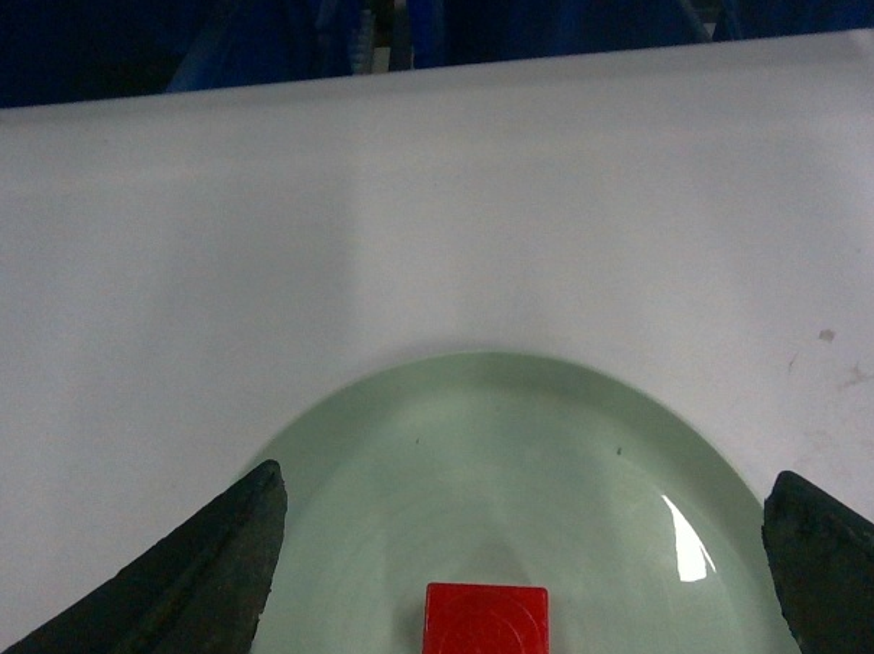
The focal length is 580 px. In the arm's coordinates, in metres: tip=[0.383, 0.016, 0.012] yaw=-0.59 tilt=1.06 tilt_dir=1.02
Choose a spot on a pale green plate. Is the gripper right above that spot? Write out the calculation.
Pale green plate: pixel (477, 413)
Going straight down, the gripper lands at: (518, 575)
Offset right in the image: about -0.013 m
Offset up in the image: about 0.054 m
Image right, in the arm's axes = (cos(yaw), sin(yaw)) = (cos(-0.59), sin(-0.59)) = (0.831, -0.556)
Image up, in the arm's axes = (-sin(yaw), cos(yaw)) = (0.556, 0.831)
Move = offset right * image right + offset up * image up = -0.013 * (0.831, -0.556) + 0.054 * (0.556, 0.831) = (0.019, 0.052) m
Goal = tip + move = (0.383, 0.016) + (0.019, 0.052) = (0.402, 0.068) m
Distance to move = sqrt(0.019^2 + 0.052^2) = 0.055 m
Lined up (within 0.02 m)? 0.055 >= 0.02, so no
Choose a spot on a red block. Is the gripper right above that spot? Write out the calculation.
Red block: pixel (486, 633)
Going straight down, the gripper lands at: (518, 575)
Offset right in the image: about -0.008 m
Offset up in the image: about -0.019 m
Image right, in the arm's axes = (cos(yaw), sin(yaw)) = (cos(-0.59), sin(-0.59)) = (0.831, -0.556)
Image up, in the arm's axes = (-sin(yaw), cos(yaw)) = (0.556, 0.831)
Move = offset right * image right + offset up * image up = -0.008 * (0.831, -0.556) + (-0.019) * (0.556, 0.831) = (-0.017, -0.011) m
Goal = tip + move = (0.383, 0.016) + (-0.017, -0.011) = (0.366, 0.005) m
Distance to move = sqrt((-0.017)^2 + (-0.011)^2) = 0.02025 m
Lined up (within 0.02 m)? 0.02025 >= 0.02, so no
